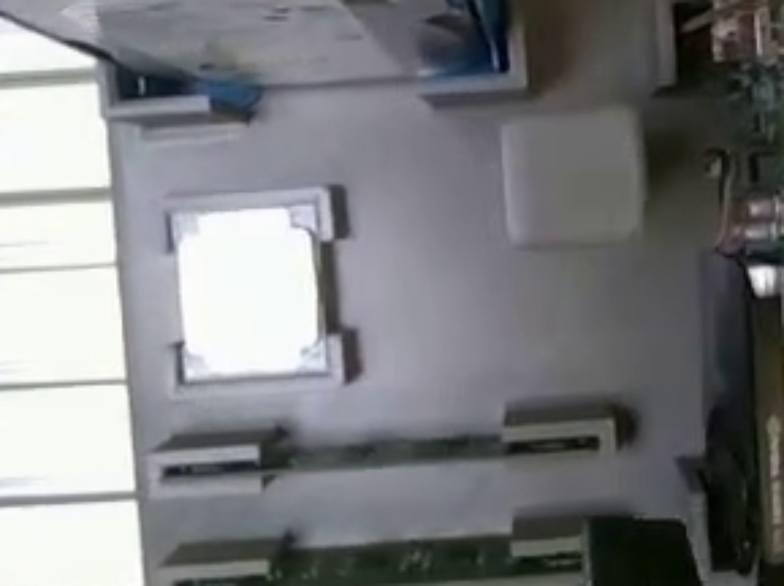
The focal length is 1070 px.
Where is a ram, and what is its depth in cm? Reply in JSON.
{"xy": [367, 557], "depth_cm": 34.4}
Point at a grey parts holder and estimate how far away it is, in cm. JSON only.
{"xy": [549, 435], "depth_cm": 33.2}
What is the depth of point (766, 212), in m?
0.28
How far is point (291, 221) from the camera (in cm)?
33.9
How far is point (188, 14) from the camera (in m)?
0.24
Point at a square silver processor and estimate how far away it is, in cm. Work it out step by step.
Position in the image: (250, 288)
Opposite edges: (250, 193), (258, 377)
Size in pixels = sqrt((258 - 250)^2 + (377 - 193)^2) = 184 px
Actual size ≈ 5.9 cm
Distance = focal length * actual size / size in pixels = 1070 * 5.9 / 184 = 34.3 cm
